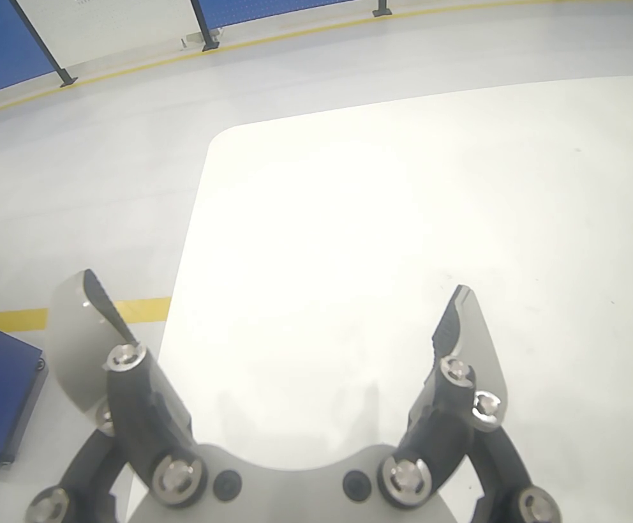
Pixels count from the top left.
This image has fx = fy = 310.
Q: Tell me the distance between the surface at 512,14 and the surface at 213,90. I need it in centimetres.
A: 232 centimeters
Q: please estimate depth for the surface at 235,102
I need it in centimetres.
A: 205 centimeters
Q: So how far away from us is the surface at 14,327 in this picture, in centimetres?
A: 125 centimeters
